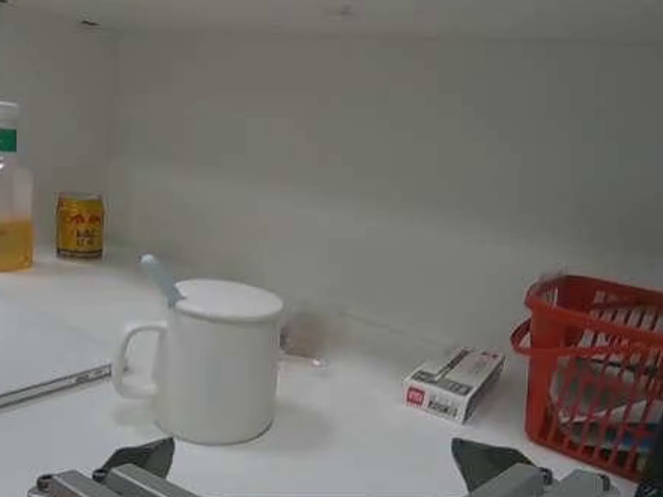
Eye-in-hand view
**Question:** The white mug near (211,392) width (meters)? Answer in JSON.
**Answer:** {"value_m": 0.111}

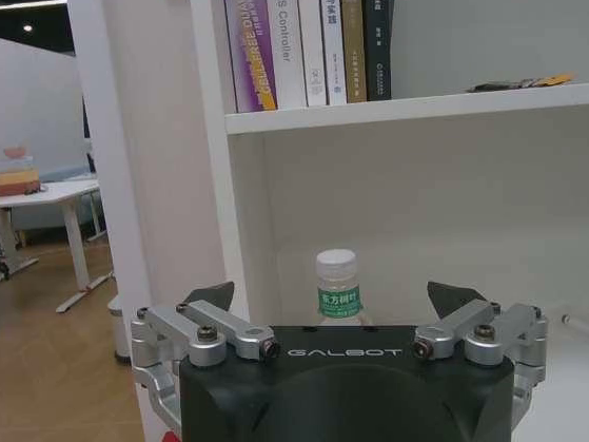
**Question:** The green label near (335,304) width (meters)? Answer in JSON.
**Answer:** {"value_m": 0.026}

